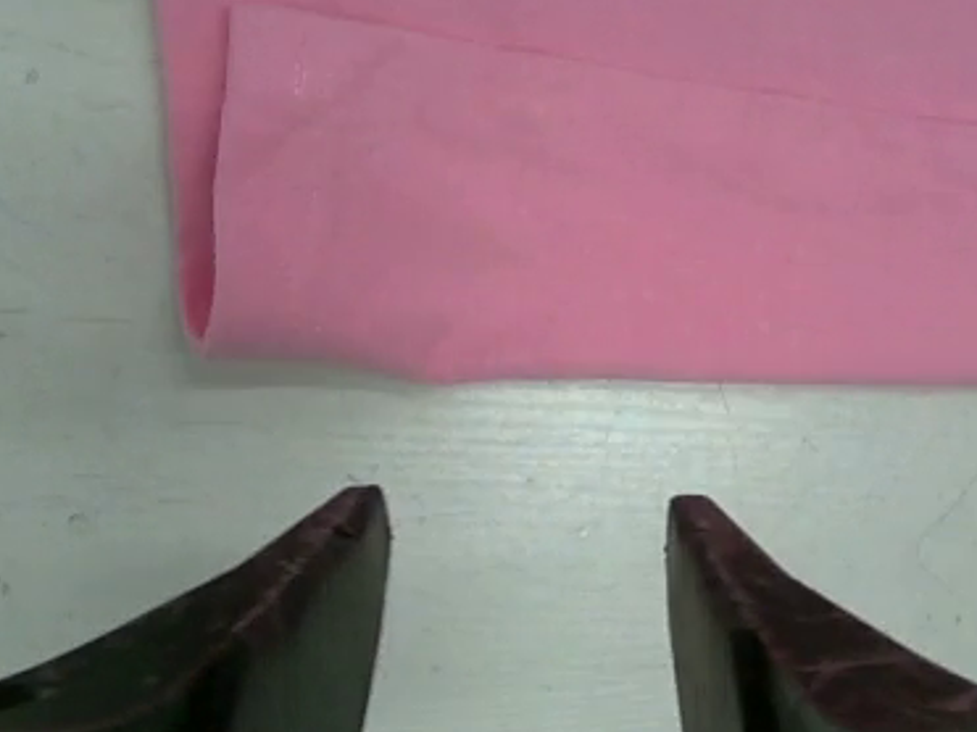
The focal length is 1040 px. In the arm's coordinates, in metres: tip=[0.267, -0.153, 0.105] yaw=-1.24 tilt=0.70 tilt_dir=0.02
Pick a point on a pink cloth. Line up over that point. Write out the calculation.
Pink cloth: pixel (583, 67)
Where the gripper would land: (439, 387)
Error right in the image: about 0.033 m
Error up in the image: about 0.070 m
Image right, in the arm's axes = (cos(yaw), sin(yaw)) = (cos(-1.24), sin(-1.24)) = (0.325, -0.946)
Image up, in the arm's axes = (-sin(yaw), cos(yaw)) = (0.946, 0.325)
Move = error right * image right + error up * image up = 0.033 * (0.325, -0.946) + 0.070 * (0.946, 0.325) = (0.077, -0.008) m
New position = tip + move = (0.267, -0.153) + (0.077, -0.008) = (0.344, -0.161) m
Distance to move = sqrt(0.077^2 + (-0.008)^2) = 0.077 m
Lined up to begin with (within 0.02 m)? 0.077 >= 0.02, so no
